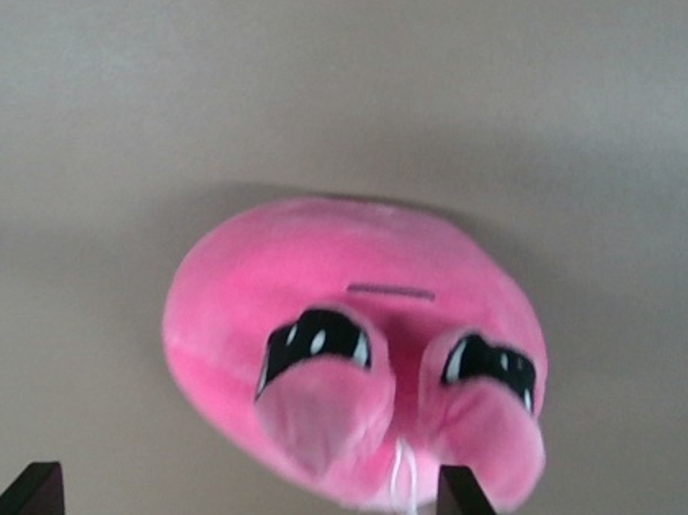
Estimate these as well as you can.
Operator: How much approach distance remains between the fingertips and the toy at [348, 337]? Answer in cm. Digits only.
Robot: 10.1
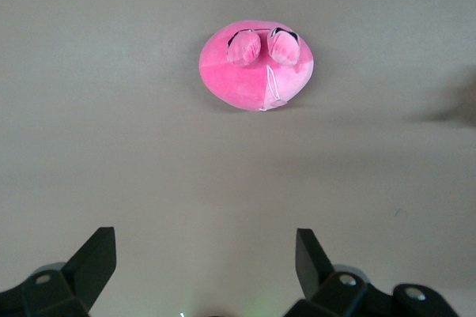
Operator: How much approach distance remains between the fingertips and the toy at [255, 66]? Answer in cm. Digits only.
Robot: 31.7
